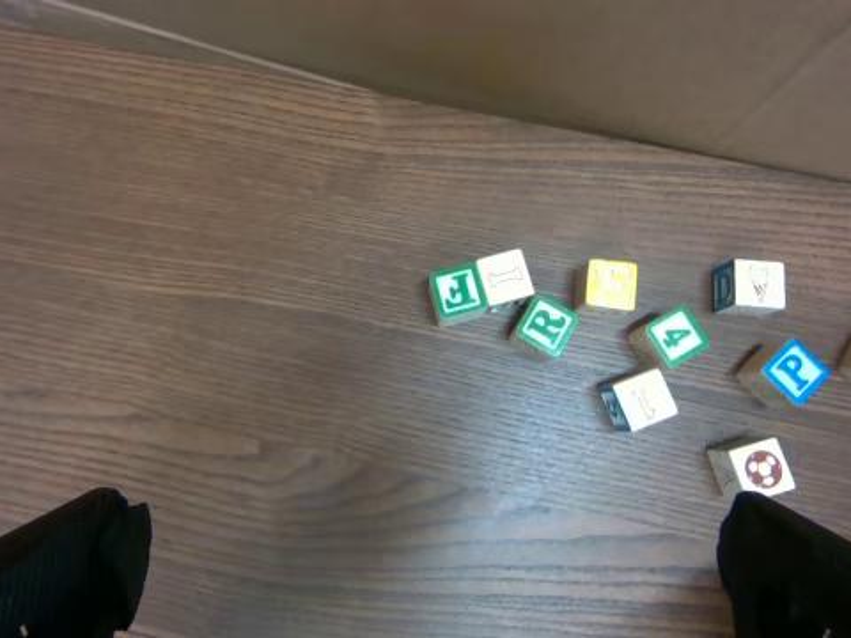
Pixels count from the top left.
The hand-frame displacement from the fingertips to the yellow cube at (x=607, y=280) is 12.0 cm to the right, 6.3 cm down and 26.0 cm forward.
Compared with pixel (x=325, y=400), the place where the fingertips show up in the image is lower.
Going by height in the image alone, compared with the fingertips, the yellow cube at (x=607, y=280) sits higher.
